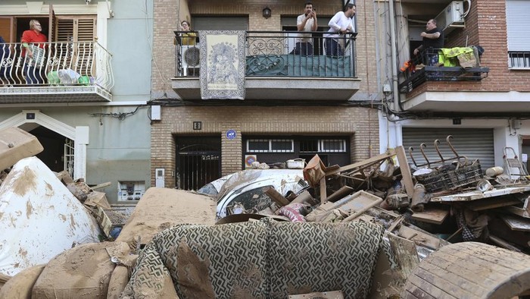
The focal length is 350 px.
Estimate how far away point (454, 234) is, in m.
4.95
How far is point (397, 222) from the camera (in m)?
4.89
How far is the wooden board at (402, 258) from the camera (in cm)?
241.6
